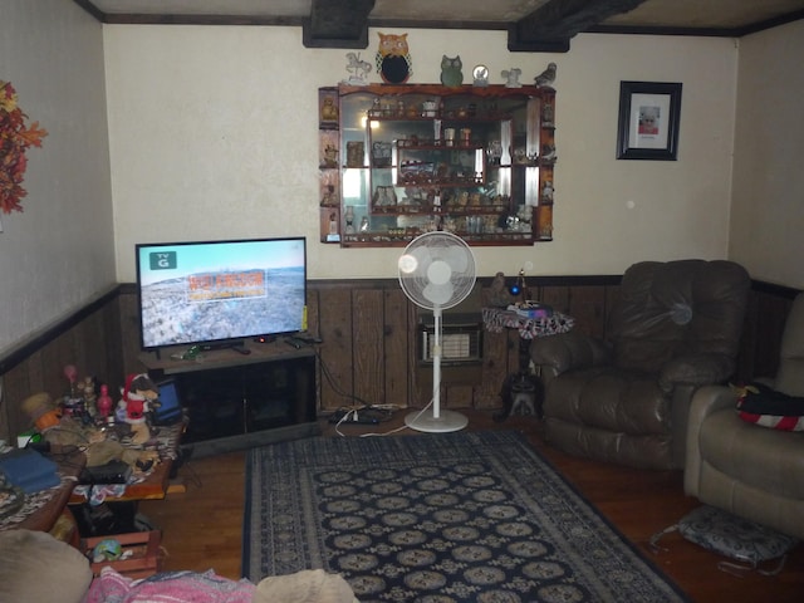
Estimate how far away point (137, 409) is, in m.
3.223
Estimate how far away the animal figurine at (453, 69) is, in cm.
484.4
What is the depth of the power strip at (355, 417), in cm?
489.5
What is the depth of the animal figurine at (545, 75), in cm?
496.1
